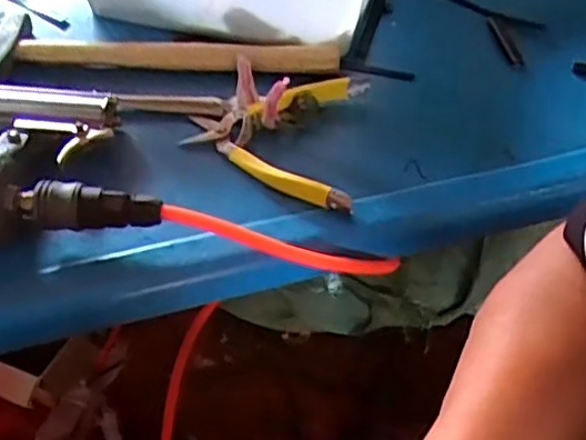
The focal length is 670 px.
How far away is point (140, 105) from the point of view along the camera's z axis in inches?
19.85

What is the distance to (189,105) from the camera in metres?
0.504

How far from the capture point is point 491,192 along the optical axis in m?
0.449

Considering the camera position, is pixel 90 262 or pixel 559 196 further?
pixel 559 196

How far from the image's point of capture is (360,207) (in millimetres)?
434

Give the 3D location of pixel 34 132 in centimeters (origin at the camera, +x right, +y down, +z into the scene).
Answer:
(-17.6, -6.0, 45.2)

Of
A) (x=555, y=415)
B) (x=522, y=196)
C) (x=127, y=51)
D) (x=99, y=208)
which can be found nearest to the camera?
(x=555, y=415)

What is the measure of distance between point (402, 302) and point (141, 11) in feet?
1.735

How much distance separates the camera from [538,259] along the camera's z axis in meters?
0.338

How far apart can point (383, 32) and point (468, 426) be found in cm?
43.1

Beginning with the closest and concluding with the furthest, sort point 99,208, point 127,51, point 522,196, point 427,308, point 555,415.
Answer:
point 555,415, point 99,208, point 522,196, point 127,51, point 427,308

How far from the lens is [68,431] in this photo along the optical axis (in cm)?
85.7

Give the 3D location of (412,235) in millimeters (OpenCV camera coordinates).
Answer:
(77, 10, 440)

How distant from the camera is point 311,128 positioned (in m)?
0.502

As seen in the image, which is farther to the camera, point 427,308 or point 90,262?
point 427,308

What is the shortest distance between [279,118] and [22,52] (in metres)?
0.224

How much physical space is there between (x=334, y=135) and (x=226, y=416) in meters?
0.481

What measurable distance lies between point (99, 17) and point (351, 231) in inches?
12.84

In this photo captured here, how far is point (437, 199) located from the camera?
0.450 meters

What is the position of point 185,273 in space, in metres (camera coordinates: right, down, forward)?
(-0.065, 0.033, 0.406)

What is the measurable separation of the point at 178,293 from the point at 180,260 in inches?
0.82

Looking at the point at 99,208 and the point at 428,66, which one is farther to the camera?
the point at 428,66

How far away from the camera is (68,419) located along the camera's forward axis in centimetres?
86.2
